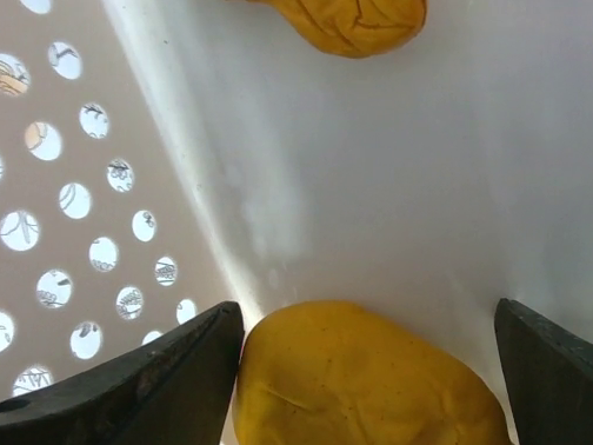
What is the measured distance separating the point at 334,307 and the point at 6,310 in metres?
0.07

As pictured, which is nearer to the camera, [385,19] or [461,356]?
[385,19]

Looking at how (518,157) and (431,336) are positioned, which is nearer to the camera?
(518,157)

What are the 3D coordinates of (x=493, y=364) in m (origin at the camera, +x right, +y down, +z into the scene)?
(0.061, 0.044, 0.150)

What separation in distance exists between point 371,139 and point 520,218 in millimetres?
44

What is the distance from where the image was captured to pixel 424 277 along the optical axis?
0.475ft

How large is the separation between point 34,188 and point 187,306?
5.3 cm

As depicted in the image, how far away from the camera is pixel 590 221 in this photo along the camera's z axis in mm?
119

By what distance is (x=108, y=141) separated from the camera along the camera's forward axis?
0.453 feet

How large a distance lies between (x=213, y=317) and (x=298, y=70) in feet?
0.21

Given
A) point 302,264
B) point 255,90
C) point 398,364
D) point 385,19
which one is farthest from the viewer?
point 302,264

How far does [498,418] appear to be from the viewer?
0.377 ft

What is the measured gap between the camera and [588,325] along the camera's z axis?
132 mm

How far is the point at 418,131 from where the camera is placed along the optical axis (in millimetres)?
126

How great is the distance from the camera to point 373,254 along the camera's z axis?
0.485 ft

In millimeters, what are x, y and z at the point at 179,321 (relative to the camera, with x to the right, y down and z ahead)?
(-33, 29, 152)

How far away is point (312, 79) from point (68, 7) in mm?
60

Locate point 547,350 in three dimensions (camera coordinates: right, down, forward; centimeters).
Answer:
(5.1, 2.6, 9.7)

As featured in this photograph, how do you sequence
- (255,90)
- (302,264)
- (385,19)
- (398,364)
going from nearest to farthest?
(385,19) < (398,364) < (255,90) < (302,264)

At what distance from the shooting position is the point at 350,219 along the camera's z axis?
145mm

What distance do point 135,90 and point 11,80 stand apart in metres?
0.03

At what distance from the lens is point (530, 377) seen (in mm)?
108

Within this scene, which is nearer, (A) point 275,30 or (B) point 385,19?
(B) point 385,19
